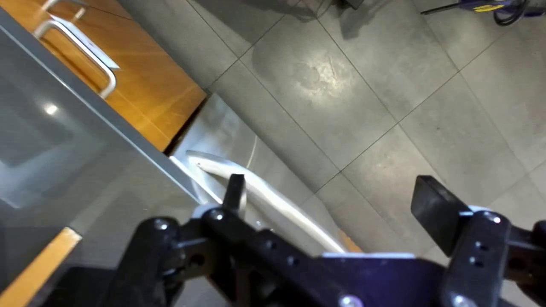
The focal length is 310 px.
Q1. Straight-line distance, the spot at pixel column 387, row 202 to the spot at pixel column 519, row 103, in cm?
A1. 65.6

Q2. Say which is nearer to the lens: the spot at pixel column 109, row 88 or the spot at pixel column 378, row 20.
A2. spot at pixel column 109, row 88

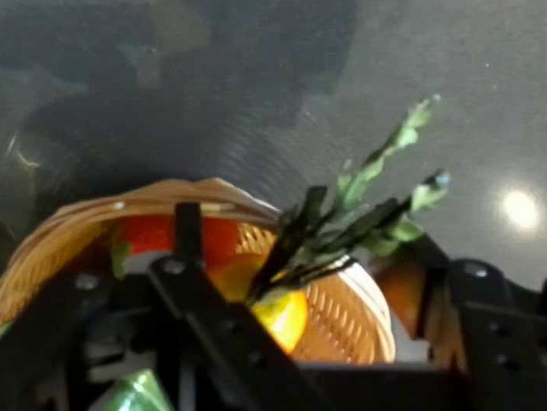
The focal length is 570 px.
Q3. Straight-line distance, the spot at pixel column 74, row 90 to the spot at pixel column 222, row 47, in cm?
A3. 6.3

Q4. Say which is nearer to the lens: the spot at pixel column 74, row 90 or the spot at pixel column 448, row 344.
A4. spot at pixel column 448, row 344

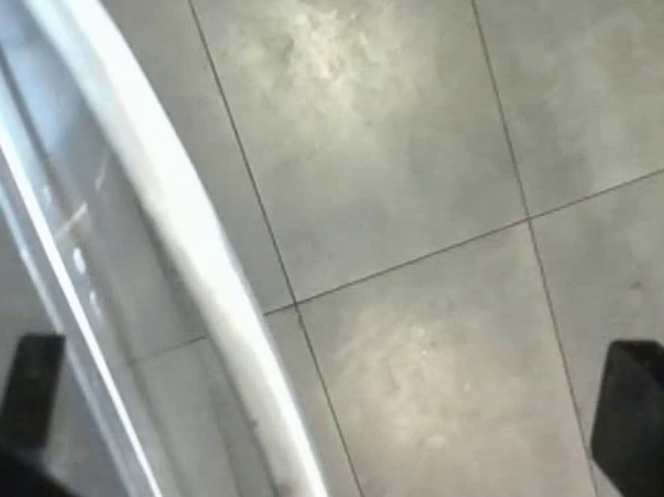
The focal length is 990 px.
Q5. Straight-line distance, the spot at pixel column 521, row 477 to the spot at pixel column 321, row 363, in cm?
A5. 32.0

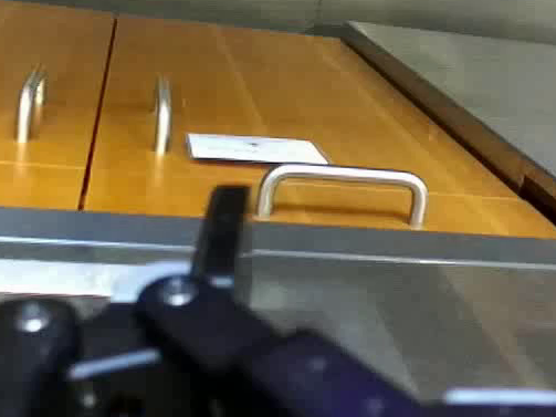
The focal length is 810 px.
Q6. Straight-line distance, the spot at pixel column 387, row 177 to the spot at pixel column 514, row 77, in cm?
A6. 43.1

